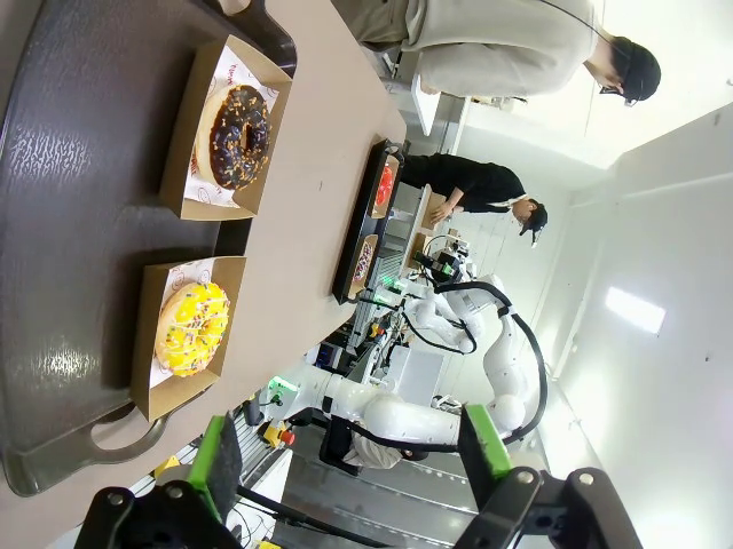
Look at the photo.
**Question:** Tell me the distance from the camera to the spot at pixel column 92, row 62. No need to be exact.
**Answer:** Around 194 millimetres.

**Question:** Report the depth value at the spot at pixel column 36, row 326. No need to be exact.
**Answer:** It's 214 millimetres away.

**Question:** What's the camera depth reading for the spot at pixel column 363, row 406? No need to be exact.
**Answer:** About 1111 millimetres from the camera.

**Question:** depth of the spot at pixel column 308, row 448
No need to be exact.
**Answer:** Maybe 3704 millimetres.

